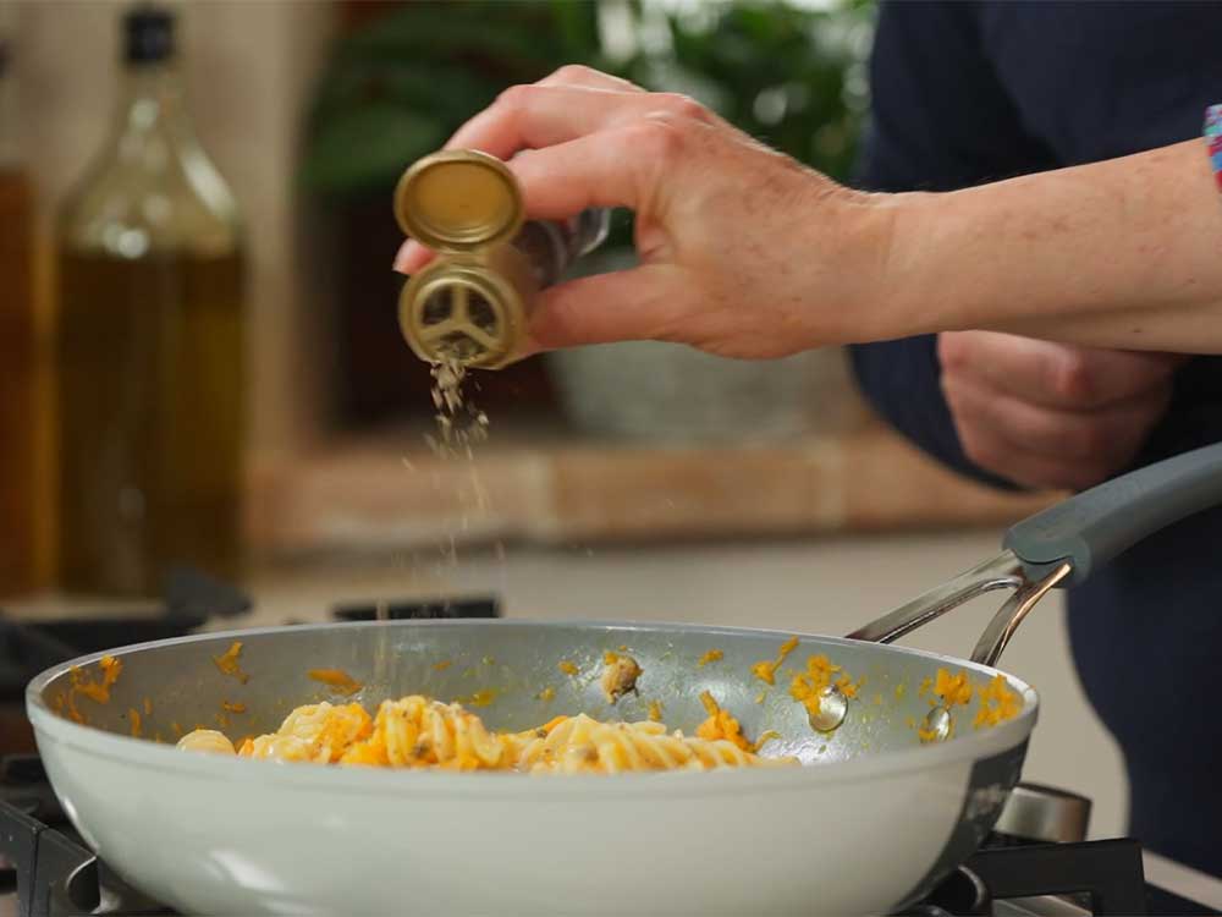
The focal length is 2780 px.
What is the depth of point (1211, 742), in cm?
117.6
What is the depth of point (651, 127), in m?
0.91
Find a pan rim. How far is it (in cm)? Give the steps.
Pixel: (517, 780)
Edges: (33, 721), (1023, 736)
Apparent size = sqrt((1023 - 33)^2 + (736 - 721)^2) = 990 px
Physical size: about 26.4 cm
Depth = focal length * physical size / apparent size = 2780 * 26.4 / 990 = 74.1 cm
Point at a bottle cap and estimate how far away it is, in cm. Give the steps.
Pixel: (458, 201)
Edges: (395, 199), (521, 203)
Apparent size = sqrt((521 - 395)^2 + (203 - 199)^2) = 126 px
Physical size: about 4.1 cm
Depth = focal length * physical size / apparent size = 2780 * 4.1 / 126 = 90.5 cm
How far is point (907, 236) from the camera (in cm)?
92.6
